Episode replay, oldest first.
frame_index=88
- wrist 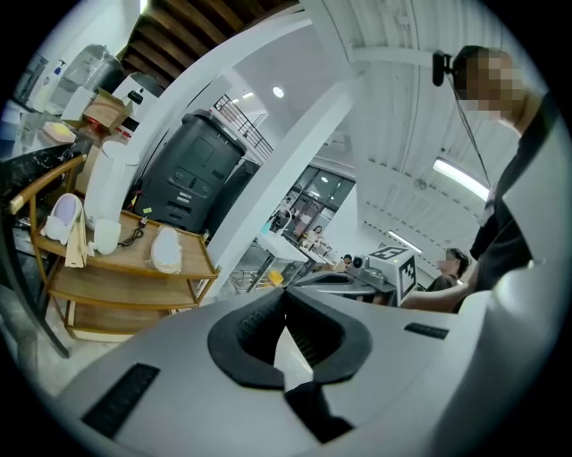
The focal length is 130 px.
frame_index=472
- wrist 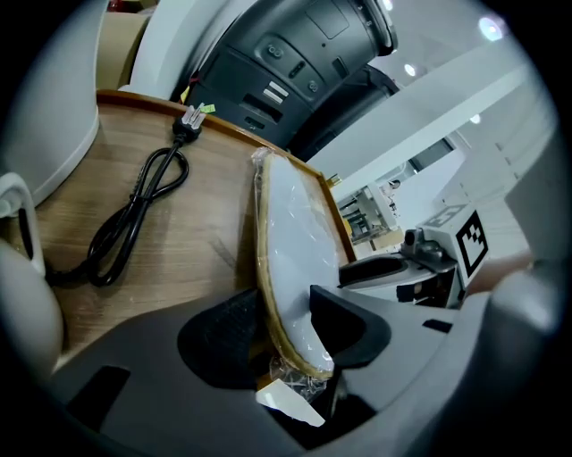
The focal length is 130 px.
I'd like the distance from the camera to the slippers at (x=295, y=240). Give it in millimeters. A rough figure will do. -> 124 mm.
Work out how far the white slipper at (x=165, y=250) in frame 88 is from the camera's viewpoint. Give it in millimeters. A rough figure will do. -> 387 mm.
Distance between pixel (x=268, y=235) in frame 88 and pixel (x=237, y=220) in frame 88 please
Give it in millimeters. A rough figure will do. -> 396 mm.
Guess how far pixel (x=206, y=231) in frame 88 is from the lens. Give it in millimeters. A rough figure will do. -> 1333 mm.
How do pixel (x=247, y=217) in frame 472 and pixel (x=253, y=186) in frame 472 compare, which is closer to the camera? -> Pixel (x=247, y=217) in frame 472.
